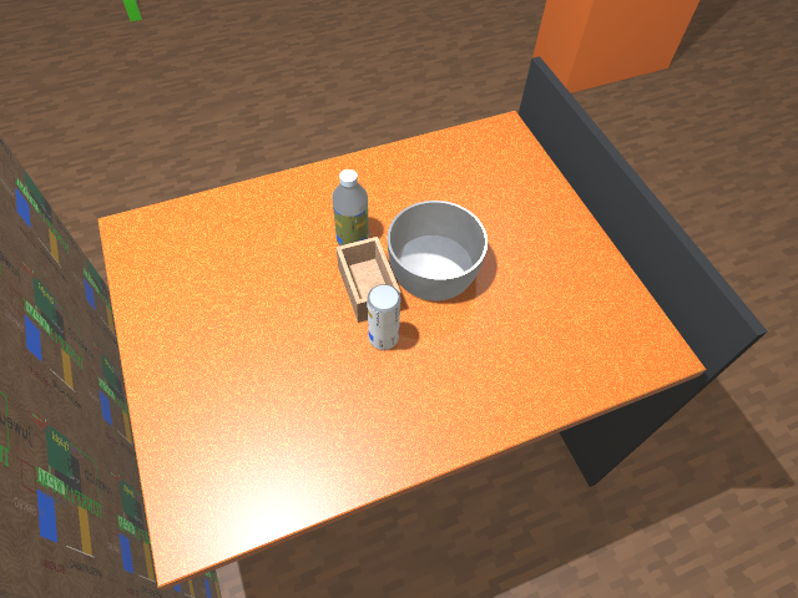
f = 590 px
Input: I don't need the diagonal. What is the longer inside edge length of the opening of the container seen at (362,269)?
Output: 11 cm
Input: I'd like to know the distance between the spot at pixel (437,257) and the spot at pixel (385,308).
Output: 25 cm
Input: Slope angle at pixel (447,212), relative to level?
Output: 87 degrees
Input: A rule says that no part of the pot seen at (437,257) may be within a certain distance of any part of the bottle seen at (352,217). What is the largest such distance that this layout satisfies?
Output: 5 cm
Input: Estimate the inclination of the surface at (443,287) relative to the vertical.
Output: 5 degrees
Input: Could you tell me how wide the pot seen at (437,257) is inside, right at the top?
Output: 17 cm
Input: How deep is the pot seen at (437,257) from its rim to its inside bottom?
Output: 8 cm
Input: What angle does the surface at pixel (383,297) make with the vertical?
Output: 90 degrees
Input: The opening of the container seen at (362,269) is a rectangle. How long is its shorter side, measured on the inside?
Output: 6 cm
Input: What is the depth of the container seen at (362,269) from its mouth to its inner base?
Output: 6 cm
